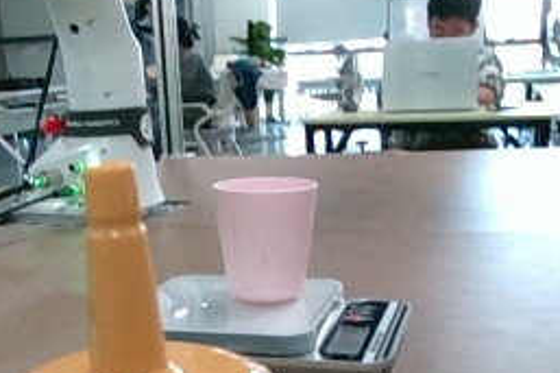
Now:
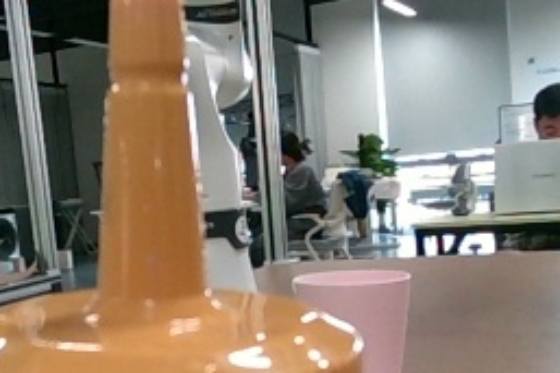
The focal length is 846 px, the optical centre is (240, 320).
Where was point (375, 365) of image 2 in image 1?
[286, 263]
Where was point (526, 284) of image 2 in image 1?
[411, 185]
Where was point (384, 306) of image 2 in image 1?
[293, 214]
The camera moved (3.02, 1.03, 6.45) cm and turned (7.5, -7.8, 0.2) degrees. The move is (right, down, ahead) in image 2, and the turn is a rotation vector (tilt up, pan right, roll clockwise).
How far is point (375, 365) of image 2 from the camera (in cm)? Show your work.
Match in image 1: (286, 263)
Lens distortion: small
Corrected for the turn = (286, 263) rotated by (-7.5, 7.8, -0.2) degrees = (403, 374)
Disparity in x = 403 − 375 = 28 px
Pixels from centre = 403 − 240 = 163 px
Depth = (focal length × move right − pixels from centre × move ahead) ÷ disparity = (846 × 3.02 − 163 × 6.45) ÷ 28 = (2554.92 − 1051.35) ÷ 28 = 1503.57 ÷ 28 = 53.7 cm
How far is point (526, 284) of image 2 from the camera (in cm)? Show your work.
Match in image 1: (411, 185)
Lens distortion: small
Corrected for the turn = (411, 185) rotated by (-7.5, 7.8, -0.2) degrees = (532, 293)
Disparity in y = 293 − 284 = 9 px, too small to triangulate
Depth ≈ 125.3 cm
